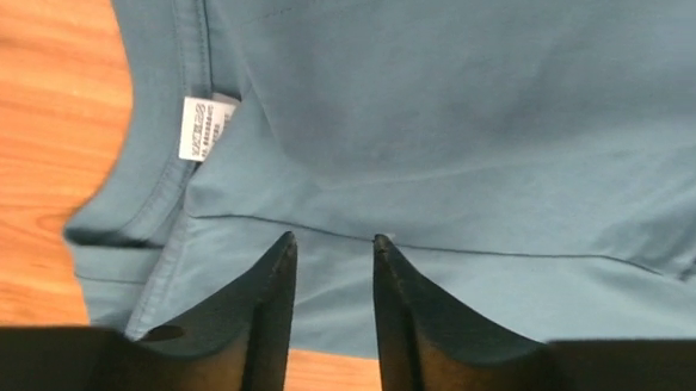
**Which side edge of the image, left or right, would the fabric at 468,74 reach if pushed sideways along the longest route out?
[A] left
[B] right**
A

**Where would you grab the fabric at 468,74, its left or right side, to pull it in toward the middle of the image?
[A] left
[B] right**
A

